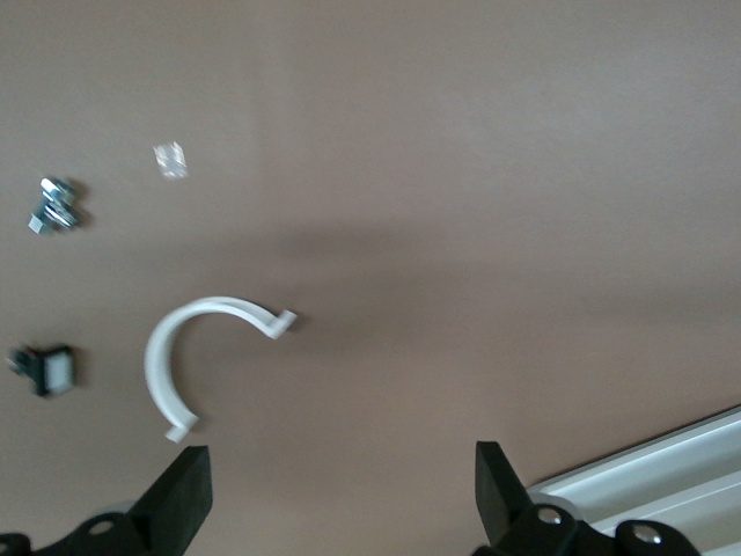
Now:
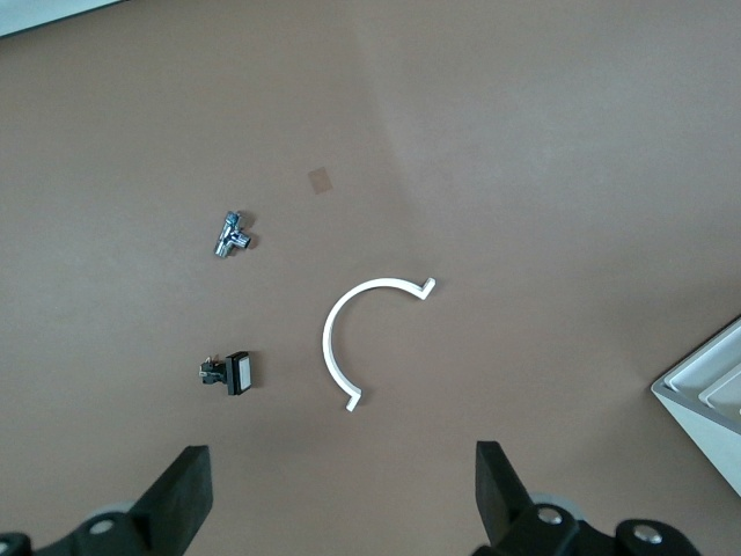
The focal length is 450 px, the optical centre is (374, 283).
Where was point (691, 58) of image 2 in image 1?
[693, 95]
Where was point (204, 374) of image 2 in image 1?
[11, 363]
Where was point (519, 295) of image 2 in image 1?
[394, 353]
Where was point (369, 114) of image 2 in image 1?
[244, 83]
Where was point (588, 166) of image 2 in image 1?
[517, 213]
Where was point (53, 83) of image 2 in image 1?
out of view
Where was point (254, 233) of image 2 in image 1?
[84, 209]
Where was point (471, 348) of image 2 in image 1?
[327, 399]
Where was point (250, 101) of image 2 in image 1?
[90, 32]
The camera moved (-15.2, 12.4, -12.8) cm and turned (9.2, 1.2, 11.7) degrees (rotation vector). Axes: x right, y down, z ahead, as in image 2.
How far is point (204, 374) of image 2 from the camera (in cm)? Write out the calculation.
In image 1: (11, 363)
Lens distortion: small
Without the rotation = (11, 363) rotated by (-9.2, -1.2, -11.7) degrees = (7, 522)
Shift in x = 7 − 204 = -197 px
Pixels from centre = 7 − 374 = -367 px
Depth = (focal length × move right − pixels from centre × move ahead) / shift = (450 × (-15.2) − (-367) × (-12.8)) / (-197) = (-6840 − 4697.6) / (-197) = -11537.6 / (-197) = 58.6 cm
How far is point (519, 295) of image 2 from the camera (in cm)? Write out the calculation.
In image 1: (394, 353)
Lens distortion: small
Without the rotation = (394, 353) rotated by (-9.2, -1.2, -11.7) degrees = (407, 424)
Shift in y = 424 − 295 = 129 px
Pixels from centre = 424 − 283 = 141 px
Depth = (focal length × move down − pixels from centre × move ahead) / shift = (450 × 12.4 − 141 × (-12.8)) / 129 = (5580 − (-1804.8)) / 129 = 7384.8 / 129 = 57.2 cm
